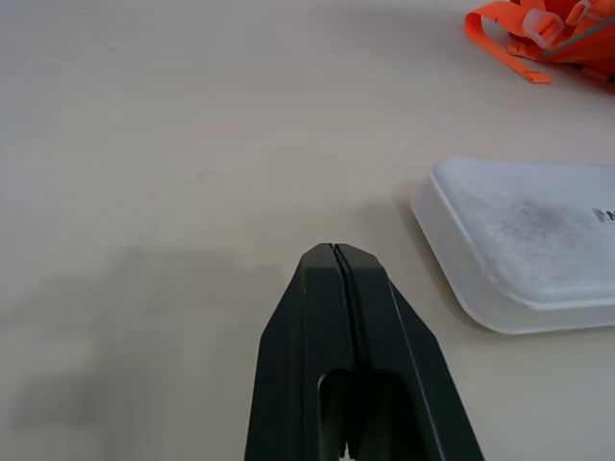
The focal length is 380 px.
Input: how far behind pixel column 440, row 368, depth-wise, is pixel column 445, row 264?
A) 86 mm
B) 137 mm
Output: A) 86 mm
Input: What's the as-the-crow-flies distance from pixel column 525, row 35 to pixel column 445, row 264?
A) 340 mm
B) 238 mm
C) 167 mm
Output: A) 340 mm
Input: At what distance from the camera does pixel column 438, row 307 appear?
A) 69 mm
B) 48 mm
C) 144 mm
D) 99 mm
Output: C) 144 mm
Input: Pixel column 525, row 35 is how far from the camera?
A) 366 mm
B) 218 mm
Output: A) 366 mm
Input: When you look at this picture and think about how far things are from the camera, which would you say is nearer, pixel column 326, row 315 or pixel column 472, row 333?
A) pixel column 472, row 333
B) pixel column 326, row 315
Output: B) pixel column 326, row 315
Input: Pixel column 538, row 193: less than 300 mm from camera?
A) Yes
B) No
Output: A) Yes
